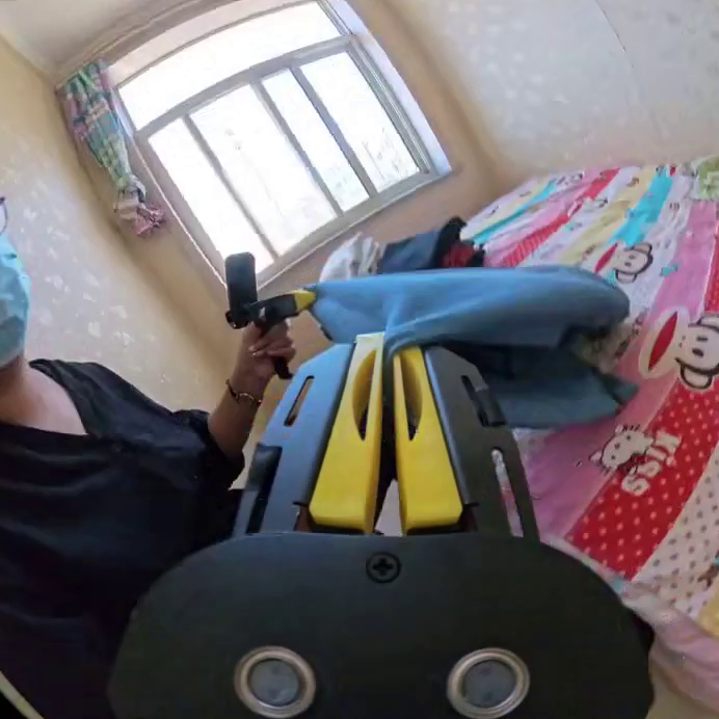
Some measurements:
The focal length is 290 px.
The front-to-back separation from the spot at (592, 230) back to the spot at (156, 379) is 31.3 centimeters.
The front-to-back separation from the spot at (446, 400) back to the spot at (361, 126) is 168.9 centimeters.
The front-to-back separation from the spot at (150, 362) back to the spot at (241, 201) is 62.6 centimeters.
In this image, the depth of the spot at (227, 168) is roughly 159.8 centimeters.
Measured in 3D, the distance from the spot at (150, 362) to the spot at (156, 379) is 9.3 centimeters.
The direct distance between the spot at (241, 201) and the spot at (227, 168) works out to 26.1 centimeters.
